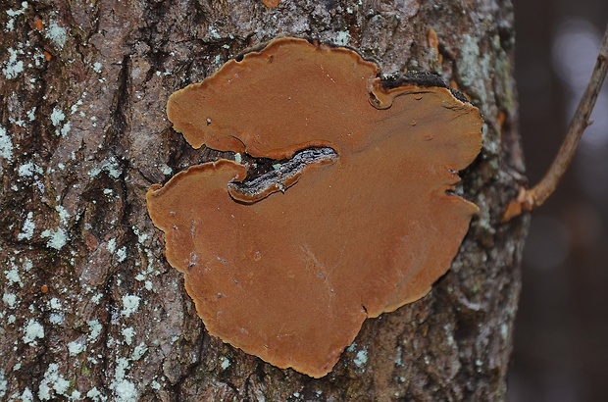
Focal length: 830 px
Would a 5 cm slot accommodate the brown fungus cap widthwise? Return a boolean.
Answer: false
